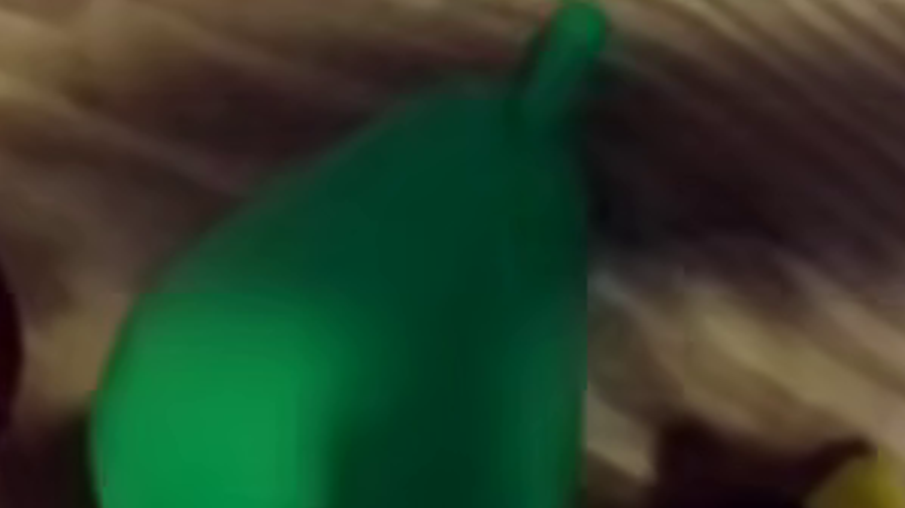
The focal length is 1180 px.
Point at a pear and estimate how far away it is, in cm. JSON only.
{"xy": [334, 412], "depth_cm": 13.7}
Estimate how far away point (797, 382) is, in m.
0.181
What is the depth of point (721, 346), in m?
0.184
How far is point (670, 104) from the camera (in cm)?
17.9
